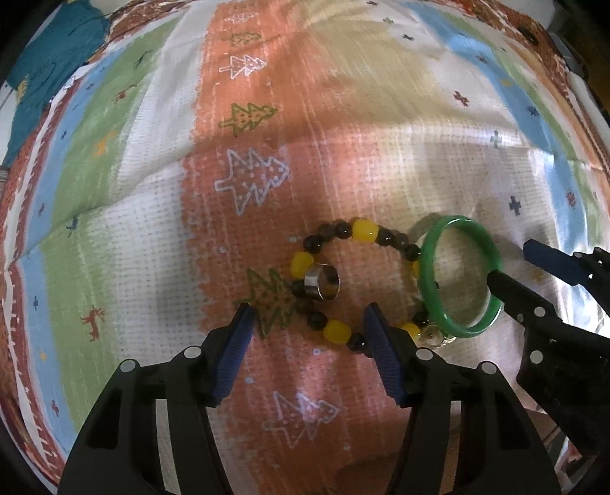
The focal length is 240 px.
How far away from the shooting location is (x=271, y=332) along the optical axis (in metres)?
0.114

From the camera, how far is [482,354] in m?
0.111

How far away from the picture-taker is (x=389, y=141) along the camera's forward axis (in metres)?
0.125

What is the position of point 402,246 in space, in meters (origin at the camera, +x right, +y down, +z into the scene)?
(0.051, -0.003, 0.123)

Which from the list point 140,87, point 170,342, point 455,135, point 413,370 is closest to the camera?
point 413,370

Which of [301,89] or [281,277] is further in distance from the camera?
[301,89]

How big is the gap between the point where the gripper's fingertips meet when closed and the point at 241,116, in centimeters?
13.9

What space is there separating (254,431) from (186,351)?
0.066 metres

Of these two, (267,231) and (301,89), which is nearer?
(267,231)

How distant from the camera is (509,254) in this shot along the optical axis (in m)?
0.123

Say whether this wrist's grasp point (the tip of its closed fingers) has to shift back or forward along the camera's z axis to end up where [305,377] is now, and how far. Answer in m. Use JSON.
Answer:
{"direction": "back", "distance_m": 0.022}

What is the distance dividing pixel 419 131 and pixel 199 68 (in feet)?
0.654

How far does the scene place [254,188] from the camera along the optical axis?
0.121 m

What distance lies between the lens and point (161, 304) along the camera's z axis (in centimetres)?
11.1

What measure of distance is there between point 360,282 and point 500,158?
0.158m

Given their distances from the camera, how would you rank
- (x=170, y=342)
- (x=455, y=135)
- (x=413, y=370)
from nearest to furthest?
(x=413, y=370) < (x=170, y=342) < (x=455, y=135)

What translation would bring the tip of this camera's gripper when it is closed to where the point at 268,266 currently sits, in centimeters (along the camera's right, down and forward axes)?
(-2.1, -2.7, -0.9)

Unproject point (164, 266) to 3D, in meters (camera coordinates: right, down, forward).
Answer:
(-0.082, 0.009, 0.115)

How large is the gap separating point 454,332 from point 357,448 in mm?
89

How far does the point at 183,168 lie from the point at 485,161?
0.209 metres

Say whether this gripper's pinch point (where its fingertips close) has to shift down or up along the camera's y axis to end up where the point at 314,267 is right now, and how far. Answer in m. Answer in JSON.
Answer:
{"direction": "up", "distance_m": 0.027}

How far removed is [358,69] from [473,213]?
0.147 metres

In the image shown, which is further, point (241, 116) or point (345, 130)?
point (241, 116)

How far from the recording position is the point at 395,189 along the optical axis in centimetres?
13.0

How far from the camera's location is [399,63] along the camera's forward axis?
154 millimetres

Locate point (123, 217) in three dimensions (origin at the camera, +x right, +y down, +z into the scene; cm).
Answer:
(-11.7, -2.1, 11.2)

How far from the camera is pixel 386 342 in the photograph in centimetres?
8.5
